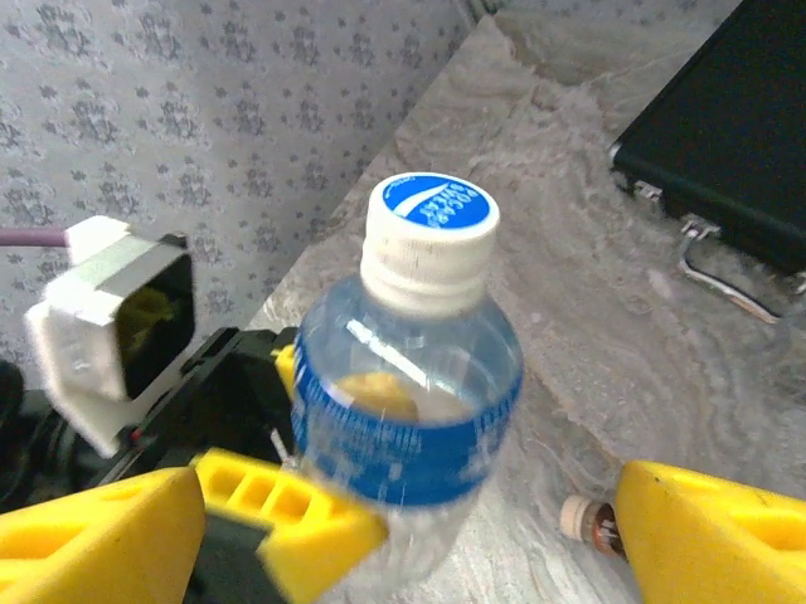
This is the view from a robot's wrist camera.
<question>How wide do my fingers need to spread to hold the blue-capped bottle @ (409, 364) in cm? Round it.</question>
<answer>Close to 6 cm.</answer>
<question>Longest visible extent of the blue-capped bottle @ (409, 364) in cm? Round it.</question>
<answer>I'd guess 9 cm.</answer>
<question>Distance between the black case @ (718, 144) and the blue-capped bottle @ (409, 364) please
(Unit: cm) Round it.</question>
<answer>Around 39 cm, point to point.</answer>
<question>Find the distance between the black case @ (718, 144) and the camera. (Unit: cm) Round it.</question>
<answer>Maybe 39 cm.</answer>
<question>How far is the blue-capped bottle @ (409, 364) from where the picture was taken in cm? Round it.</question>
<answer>Roughly 13 cm.</answer>
